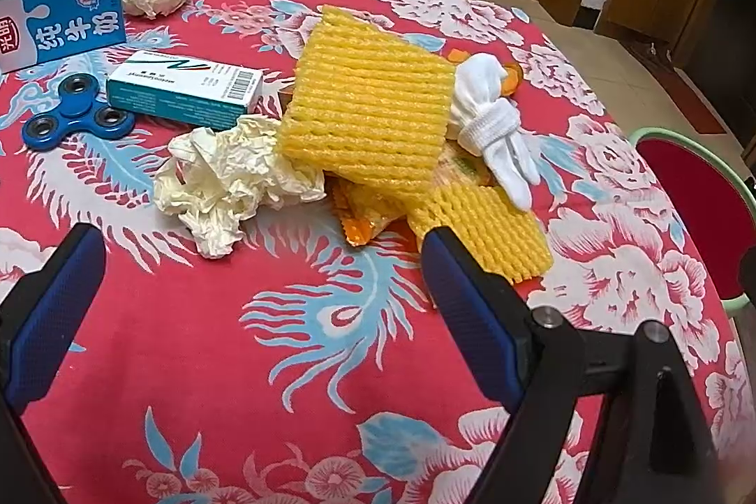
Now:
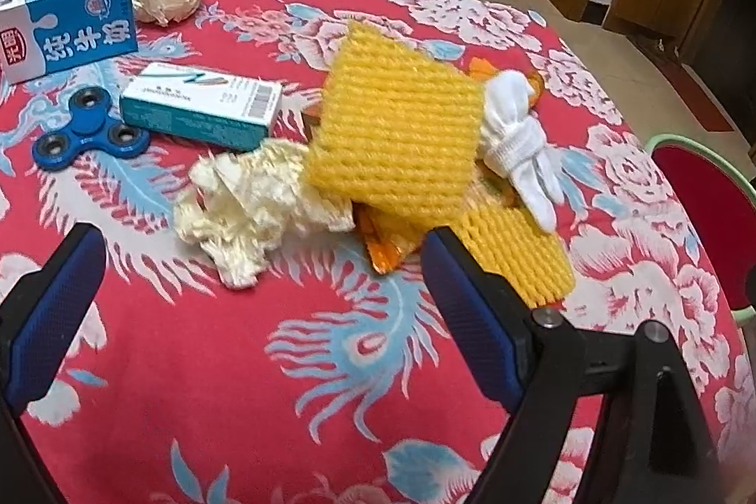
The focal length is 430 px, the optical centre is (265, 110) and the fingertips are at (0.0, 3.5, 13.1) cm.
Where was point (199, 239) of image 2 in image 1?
[178, 211]
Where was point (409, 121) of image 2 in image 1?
[378, 96]
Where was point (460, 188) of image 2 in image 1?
[430, 162]
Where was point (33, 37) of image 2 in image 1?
[26, 26]
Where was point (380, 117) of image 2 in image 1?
[349, 92]
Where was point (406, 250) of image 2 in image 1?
[380, 225]
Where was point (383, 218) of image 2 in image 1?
[356, 193]
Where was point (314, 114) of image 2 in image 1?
[289, 92]
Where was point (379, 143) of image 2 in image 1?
[348, 116]
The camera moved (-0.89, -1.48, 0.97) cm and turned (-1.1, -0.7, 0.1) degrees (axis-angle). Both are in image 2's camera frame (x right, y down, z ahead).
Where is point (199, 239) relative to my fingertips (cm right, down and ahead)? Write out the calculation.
Same point in image 1: (178, 211)
Lens distortion: small
Without the rotation = (178, 211) rotated by (1.1, 0.7, -0.1) degrees = (184, 202)
Shift in y = 202 - 239 = -37 px
Pixels from centre = 202 - 110 = 92 px
Depth = (focal length * move down - pixels from centre * move ahead) / shift = (430 * (-1.48) - 92 * 0.97) / (-37) = (-636.4 - 89.24) / (-37) = -725.64 / (-37) = 19.6 cm
Right of the camera ~ -3.1 cm
Down from the camera ~ 6.1 cm
From the fingertips = (right, down, depth) - fingertips = (-3.1, 6.1, 19.6) - (0.0, 3.5, 13.1) = (-3.1, 2.6, 6.5) cm
Between the fingers? no
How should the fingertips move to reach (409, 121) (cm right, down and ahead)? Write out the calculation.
Same point in image 1: (378, 96)
Lens distortion: small
Without the rotation = (378, 96) rotated by (1.1, 0.7, -0.1) degrees = (384, 87)
Shift in y = 87 - 121 = -34 px
Pixels from centre = 87 - 110 = -23 px
Depth = (focal length * move down - pixels from centre * move ahead) / shift = (430 * (-1.48) - (-23) * 0.97) / (-34) = (-636.4 - (-22.31)) / (-34) = -614.09 / (-34) = 18.1 cm
Right of the camera ~ 6.3 cm
Down from the camera ~ 0.4 cm
From the fingertips = (right, down, depth) - fingertips = (6.3, 0.4, 18.1) - (0.0, 3.5, 13.1) = (6.3, -3.1, 5.0) cm
Between the fingers? no
